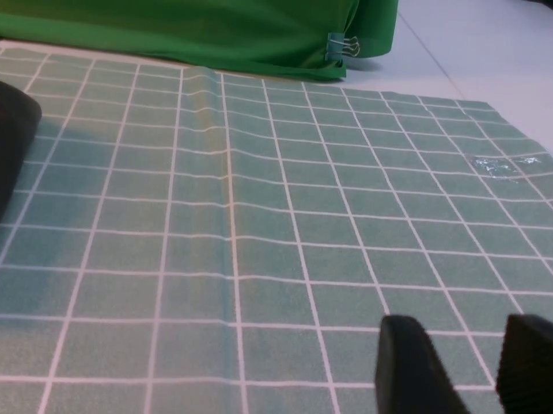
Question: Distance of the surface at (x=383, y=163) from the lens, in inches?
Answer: 19.3 inches.

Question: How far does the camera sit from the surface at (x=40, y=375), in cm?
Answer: 25.9 centimeters.

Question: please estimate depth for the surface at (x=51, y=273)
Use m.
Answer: 0.316 meters.

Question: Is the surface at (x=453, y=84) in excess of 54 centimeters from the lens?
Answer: Yes.

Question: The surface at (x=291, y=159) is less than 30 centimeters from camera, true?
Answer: No.

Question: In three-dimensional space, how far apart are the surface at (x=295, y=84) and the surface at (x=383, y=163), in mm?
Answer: 186 millimeters.

